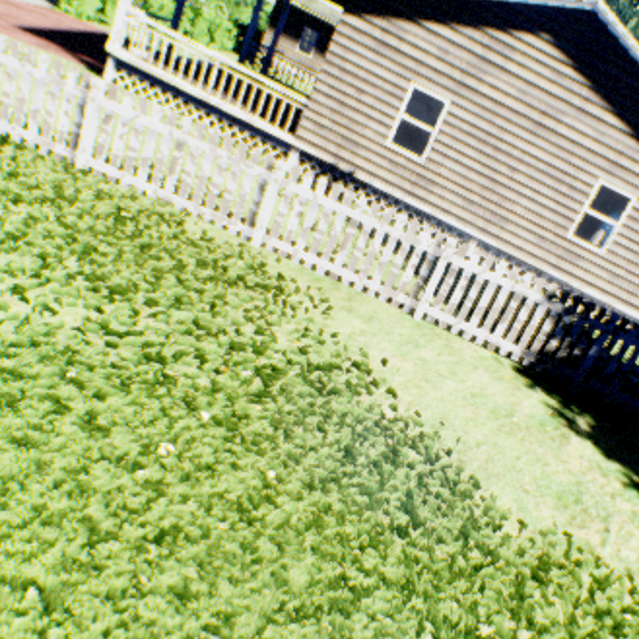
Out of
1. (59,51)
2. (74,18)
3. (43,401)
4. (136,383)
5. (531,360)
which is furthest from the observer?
(74,18)

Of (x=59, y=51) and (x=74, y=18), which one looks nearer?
(x=59, y=51)

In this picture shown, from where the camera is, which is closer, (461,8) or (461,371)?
(461,371)

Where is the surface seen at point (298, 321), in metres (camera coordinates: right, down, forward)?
(-0.17, 0.03, 7.02)

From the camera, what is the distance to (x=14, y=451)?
13.2 feet

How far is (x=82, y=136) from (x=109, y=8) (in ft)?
79.2

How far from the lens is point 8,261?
6165mm

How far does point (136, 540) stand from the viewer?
12.2 ft

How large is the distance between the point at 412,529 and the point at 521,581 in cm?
91

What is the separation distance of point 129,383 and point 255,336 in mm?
1734

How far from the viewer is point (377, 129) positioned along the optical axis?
1532cm

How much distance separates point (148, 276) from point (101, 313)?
3.57 ft

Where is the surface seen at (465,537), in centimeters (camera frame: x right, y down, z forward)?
(116, 171, 469)

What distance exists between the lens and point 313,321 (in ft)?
23.6

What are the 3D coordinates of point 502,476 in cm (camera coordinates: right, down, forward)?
(178, 152, 572)

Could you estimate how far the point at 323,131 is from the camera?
1574cm

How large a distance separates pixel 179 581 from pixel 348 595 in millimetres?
1012

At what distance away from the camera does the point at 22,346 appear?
504 centimetres

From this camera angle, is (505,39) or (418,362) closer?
(418,362)

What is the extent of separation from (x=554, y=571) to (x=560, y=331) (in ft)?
13.9

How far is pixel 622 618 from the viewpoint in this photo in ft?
14.3

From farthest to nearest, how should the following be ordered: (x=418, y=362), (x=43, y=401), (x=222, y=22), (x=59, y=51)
(x=222, y=22) → (x=59, y=51) → (x=418, y=362) → (x=43, y=401)

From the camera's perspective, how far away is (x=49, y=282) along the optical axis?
6014 mm
